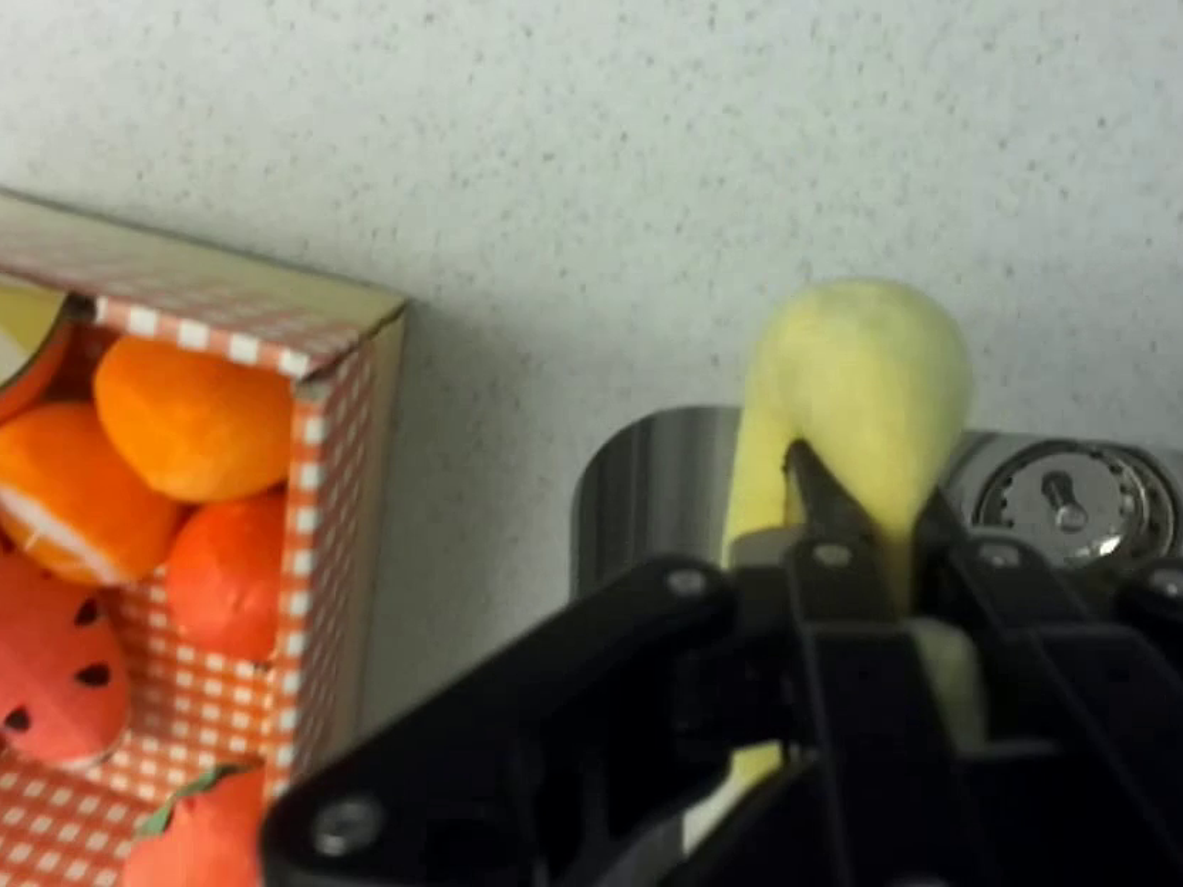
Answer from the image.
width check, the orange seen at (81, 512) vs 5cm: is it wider No
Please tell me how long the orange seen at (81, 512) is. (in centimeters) ~6cm
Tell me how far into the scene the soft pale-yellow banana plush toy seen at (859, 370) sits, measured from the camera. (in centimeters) ~16cm
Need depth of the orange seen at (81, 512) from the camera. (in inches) ~11in
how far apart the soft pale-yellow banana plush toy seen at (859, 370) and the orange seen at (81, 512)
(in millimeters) ~226mm
